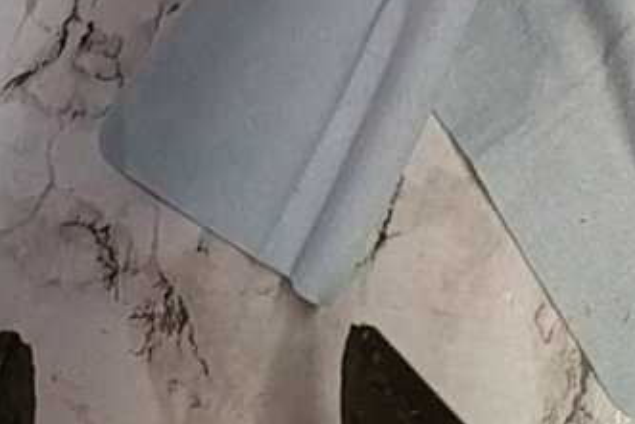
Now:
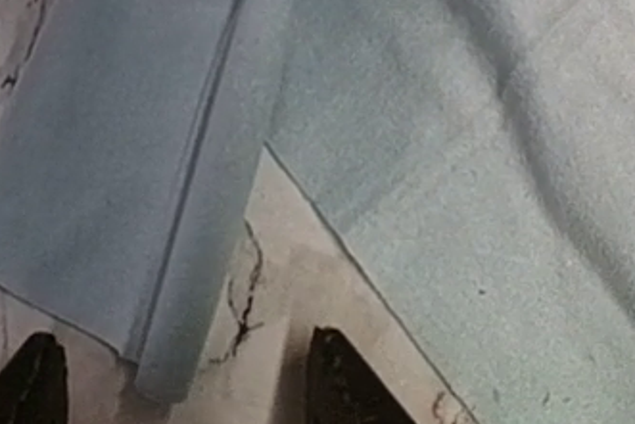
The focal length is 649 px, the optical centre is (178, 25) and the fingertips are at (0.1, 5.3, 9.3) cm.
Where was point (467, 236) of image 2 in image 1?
[573, 173]
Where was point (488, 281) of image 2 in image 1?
[587, 212]
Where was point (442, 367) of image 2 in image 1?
[546, 282]
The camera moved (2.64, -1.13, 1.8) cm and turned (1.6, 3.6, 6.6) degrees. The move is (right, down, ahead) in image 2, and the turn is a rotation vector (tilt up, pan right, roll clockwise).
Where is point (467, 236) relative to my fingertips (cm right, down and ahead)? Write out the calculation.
Same point in image 1: (573, 173)
Lens distortion: large, but it has little effect on this depth
Without the rotation = (573, 173) rotated by (-1.6, -3.6, -6.6) degrees = (536, 144)
Disparity in y = 144 - 236 = -92 px
Pixels from centre = 144 - 25 = 119 px
Depth = (focal length * move down - pixels from centre * move ahead) / disparity = (649 * (-1.13) - 119 * 1.8) / (-92) = (-733.37 - 214.2) / (-92) = -947.57 / (-92) = 10.3 cm
Right of the camera ≈ 5.1 cm
Down from the camera ≈ 3.7 cm
Offset = (right, down, depth) - fingertips = (5.1, 3.7, 10.3) - (0.1, 5.3, 9.3) = (5.0, -1.6, 1.0) cm
Between the fingers? no
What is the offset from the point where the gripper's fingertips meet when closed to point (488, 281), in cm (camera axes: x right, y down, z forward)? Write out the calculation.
Same point in image 1: (587, 212)
Lens distortion: too large to triangulate
Depth ≈ 9.1 cm
Right of the camera ≈ 5.0 cm
Down from the camera ≈ 4.1 cm
Offset = (right, down, depth) - fingertips = (5.0, 4.1, 9.1) - (0.1, 5.3, 9.3) = (4.9, -1.2, -0.2) cm
Between the fingers? maybe
